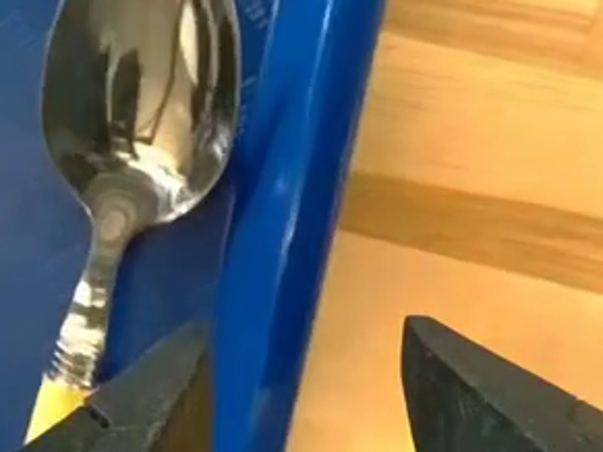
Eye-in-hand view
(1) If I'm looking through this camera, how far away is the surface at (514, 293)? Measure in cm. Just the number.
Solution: 15.4
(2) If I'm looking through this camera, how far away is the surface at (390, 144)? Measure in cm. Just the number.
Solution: 15.0
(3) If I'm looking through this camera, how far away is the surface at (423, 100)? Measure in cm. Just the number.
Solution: 14.9
